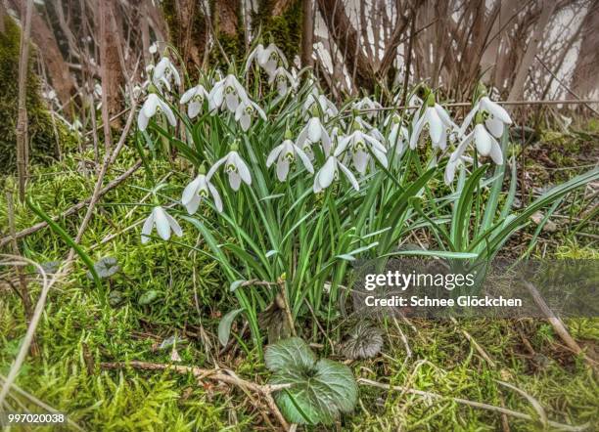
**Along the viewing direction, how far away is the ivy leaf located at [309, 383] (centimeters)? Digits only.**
26.3

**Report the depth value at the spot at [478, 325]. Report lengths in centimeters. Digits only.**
31.2

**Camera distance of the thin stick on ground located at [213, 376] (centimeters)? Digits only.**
27.6

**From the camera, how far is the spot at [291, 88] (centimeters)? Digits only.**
39.4

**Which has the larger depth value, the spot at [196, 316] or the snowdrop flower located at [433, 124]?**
spot at [196, 316]

